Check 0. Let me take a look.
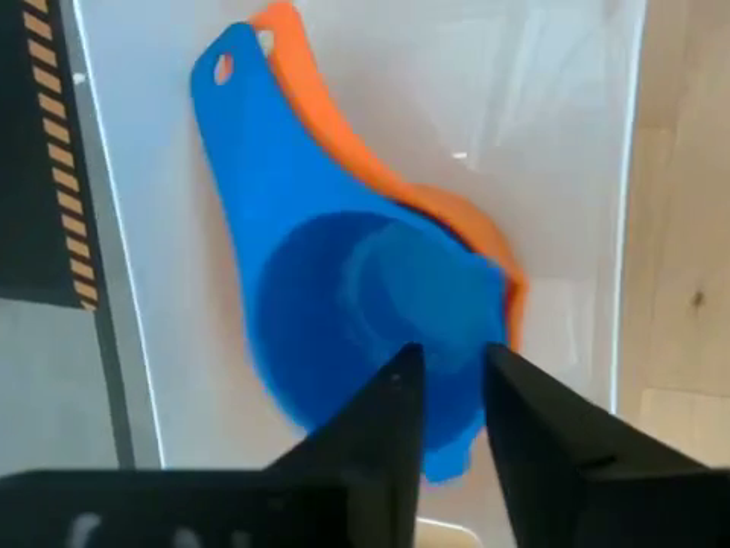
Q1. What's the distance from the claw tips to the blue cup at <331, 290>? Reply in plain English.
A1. Straight-line range from the fingertips to the blue cup at <331, 290>: 2.1 inches.

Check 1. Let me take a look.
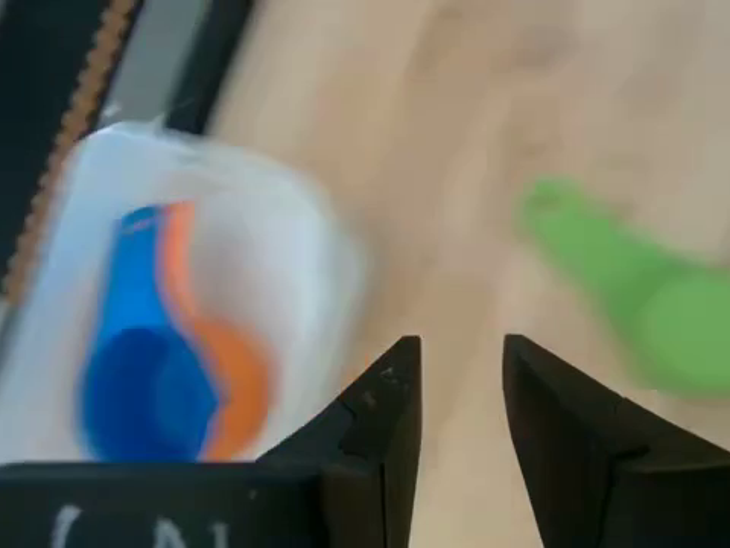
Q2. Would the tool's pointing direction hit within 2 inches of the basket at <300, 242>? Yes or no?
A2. No.

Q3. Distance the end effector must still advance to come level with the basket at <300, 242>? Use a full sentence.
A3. In the gripper's forward direction, the gap from the tips to the basket at <300, 242> measures 6.9 inches.

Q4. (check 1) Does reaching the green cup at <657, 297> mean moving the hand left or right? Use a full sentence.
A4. The green cup at <657, 297> lies to the gripper's right.

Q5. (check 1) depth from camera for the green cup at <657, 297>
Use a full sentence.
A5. Seen from the camera, the green cup at <657, 297> lies at a depth of 8.5 inches.

